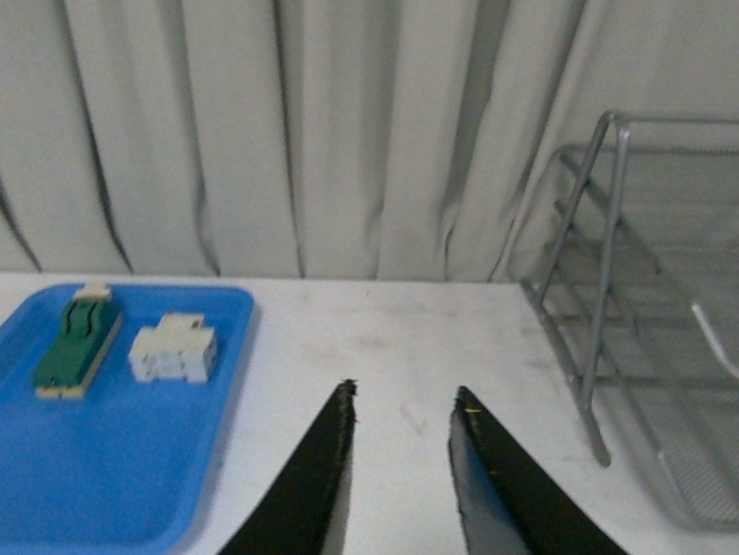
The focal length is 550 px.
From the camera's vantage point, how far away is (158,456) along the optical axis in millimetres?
459

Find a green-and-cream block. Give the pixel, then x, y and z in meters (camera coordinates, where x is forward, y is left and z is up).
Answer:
[75,342], at (0.533, 0.296, -0.066)

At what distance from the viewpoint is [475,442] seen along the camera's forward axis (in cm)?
8.3

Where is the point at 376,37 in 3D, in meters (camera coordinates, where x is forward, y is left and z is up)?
(0.510, -0.007, 0.226)

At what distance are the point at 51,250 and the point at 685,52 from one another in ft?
2.393

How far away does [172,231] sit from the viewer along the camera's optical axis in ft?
2.075

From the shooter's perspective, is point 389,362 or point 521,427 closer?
point 521,427

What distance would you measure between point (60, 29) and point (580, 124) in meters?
0.517

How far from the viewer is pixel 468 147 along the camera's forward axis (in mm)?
584

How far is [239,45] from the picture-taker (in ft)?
1.628

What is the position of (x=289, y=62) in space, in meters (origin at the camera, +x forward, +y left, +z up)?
(0.522, 0.078, 0.209)

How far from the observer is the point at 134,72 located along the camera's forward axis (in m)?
0.514

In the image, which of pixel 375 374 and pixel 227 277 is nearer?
pixel 375 374

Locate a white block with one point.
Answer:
[175, 348]

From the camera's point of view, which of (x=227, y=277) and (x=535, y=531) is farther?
(x=227, y=277)

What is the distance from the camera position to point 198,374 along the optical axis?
20.78 inches

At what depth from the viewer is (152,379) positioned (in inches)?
20.93

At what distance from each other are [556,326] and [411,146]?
0.250 m

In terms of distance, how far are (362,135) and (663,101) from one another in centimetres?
30.2
